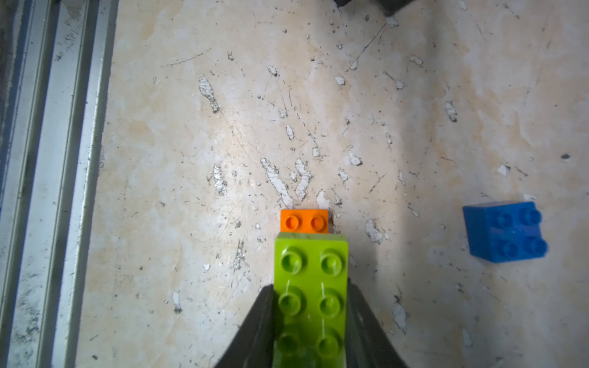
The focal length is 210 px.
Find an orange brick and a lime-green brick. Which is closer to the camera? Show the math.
Orange brick: at (307, 221), depth ≈ 13.2 cm
Lime-green brick: at (309, 256), depth ≈ 8.4 cm
Depths: 8.4 < 13.2
Closer: lime-green brick
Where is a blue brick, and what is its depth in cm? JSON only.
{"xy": [504, 233], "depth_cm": 12.3}
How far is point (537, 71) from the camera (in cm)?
15.1
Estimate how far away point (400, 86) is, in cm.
15.3
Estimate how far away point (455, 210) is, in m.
0.144
